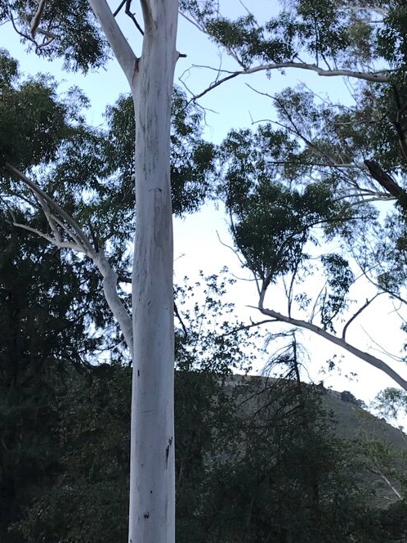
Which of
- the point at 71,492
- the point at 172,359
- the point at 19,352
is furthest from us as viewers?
the point at 19,352

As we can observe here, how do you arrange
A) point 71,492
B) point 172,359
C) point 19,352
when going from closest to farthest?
point 172,359 < point 71,492 < point 19,352

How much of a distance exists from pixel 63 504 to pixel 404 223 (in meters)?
6.40

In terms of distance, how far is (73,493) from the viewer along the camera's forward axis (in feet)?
45.0

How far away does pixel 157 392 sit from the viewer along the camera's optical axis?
9435mm

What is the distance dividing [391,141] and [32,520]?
7.59 metres

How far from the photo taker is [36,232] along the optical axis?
14.6 m

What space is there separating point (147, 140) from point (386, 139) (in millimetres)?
2511

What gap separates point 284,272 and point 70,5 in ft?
17.5

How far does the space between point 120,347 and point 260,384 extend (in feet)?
7.69

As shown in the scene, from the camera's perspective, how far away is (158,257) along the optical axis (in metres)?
10.1

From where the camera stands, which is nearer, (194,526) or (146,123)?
(146,123)

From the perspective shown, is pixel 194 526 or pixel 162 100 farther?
pixel 194 526

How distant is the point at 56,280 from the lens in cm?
1651

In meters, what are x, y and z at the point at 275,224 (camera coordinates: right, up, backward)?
(0.99, 0.64, -13.48)

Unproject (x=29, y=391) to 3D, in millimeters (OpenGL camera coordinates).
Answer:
(-2672, -1848, -15499)

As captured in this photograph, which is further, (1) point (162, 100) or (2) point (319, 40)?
(2) point (319, 40)

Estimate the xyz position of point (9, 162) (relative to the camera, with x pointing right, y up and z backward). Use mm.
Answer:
(-2962, 1671, -15358)

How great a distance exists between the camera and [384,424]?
94.3ft

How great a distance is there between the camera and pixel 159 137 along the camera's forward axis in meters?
10.5

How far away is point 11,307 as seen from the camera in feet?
53.3

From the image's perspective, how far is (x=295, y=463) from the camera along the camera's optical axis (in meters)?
14.9

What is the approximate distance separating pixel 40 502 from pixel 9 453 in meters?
1.32
